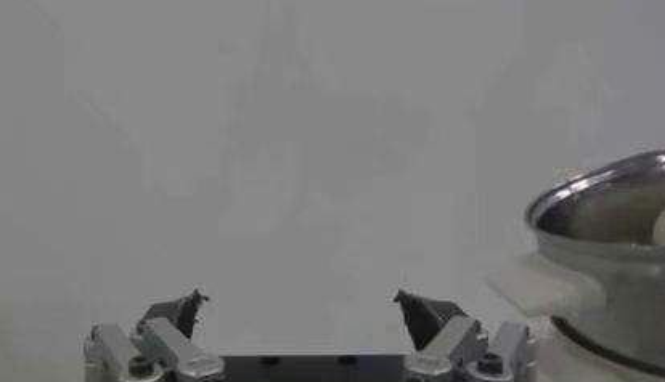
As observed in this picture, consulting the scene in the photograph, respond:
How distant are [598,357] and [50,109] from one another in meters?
0.57

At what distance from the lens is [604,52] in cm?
64.2

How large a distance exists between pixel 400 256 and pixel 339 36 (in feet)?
0.89

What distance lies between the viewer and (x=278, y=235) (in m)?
0.63

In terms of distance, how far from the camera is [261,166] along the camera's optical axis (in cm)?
61.6

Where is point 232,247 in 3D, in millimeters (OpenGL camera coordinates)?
(-122, -68, -628)

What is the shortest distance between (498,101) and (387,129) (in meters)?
0.13

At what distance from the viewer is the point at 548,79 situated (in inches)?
25.23

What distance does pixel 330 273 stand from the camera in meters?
0.65

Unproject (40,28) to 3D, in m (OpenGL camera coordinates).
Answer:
(-0.329, 0.184, -0.558)

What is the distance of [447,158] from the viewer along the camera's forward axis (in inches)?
25.30

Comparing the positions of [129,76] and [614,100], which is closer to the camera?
[129,76]

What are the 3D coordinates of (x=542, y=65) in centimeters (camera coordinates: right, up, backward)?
(24.0, 14.6, -63.7)

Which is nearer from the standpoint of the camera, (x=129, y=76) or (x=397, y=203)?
(x=129, y=76)

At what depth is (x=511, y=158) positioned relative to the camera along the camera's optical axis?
2.140 feet

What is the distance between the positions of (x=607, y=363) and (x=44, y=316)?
586 millimetres

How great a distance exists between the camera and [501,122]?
0.64m

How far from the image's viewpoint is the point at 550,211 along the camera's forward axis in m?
0.43

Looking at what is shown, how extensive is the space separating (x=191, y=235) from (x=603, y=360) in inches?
17.12

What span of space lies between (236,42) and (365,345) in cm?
40.2

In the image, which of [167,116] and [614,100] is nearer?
[167,116]
